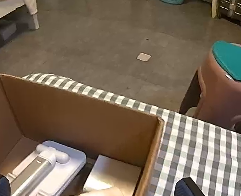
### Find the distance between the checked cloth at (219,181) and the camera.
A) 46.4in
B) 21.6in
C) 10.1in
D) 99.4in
C

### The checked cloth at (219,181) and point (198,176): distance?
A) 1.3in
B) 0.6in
A

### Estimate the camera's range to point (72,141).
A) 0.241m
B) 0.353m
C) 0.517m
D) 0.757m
A

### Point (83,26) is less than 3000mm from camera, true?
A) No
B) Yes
B

